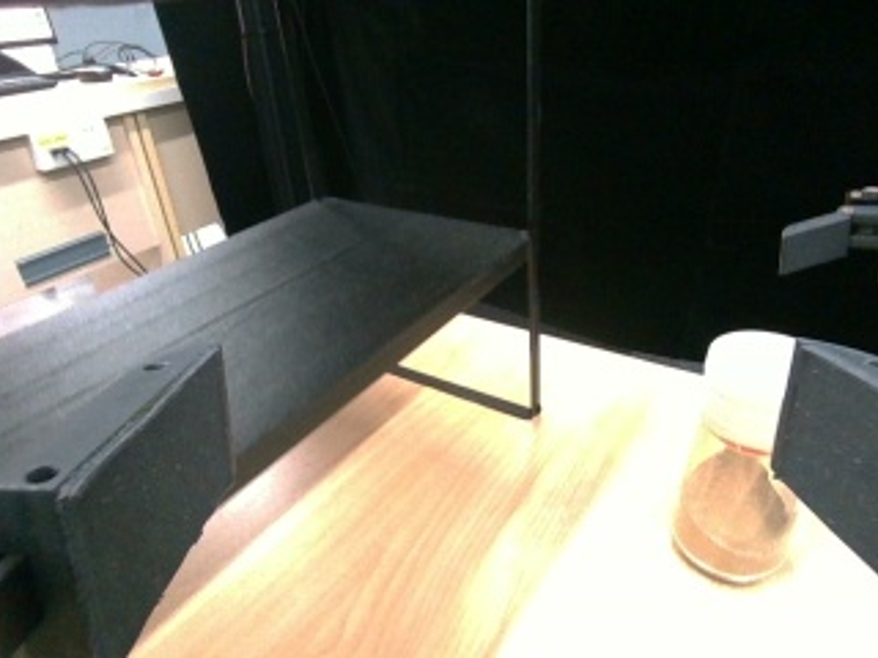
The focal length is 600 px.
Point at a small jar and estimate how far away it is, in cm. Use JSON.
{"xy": [736, 503], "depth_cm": 29.9}
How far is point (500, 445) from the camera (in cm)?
42.9
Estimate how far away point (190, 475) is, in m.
0.095
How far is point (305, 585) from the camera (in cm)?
33.7
